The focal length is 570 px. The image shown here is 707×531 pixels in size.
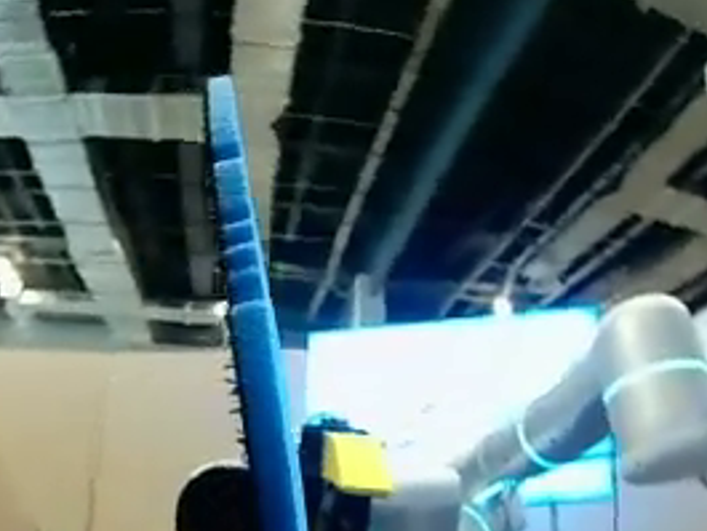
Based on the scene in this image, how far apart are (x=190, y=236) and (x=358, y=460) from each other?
20.645 feet

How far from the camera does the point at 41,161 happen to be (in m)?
4.837

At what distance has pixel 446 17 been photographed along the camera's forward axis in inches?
177.11

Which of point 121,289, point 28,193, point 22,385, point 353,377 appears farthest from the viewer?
point 121,289

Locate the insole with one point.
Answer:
(262, 401)

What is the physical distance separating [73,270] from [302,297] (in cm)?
295.0

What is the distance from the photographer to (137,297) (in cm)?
652.8

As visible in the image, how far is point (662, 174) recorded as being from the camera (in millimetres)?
5289

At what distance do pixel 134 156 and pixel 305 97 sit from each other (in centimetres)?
180.5

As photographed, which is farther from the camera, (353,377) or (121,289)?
(121,289)

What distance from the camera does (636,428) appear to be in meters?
0.471

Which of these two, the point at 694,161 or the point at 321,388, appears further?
the point at 694,161

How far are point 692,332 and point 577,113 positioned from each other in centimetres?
524.4

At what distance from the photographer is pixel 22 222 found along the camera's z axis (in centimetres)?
578.9

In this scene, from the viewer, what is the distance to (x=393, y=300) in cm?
699.4

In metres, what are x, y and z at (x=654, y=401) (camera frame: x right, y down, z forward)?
(0.288, 0.116, 0.469)

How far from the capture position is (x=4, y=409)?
2.321 m

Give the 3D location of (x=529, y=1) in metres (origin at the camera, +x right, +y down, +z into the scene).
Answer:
(1.512, -2.298, 4.305)
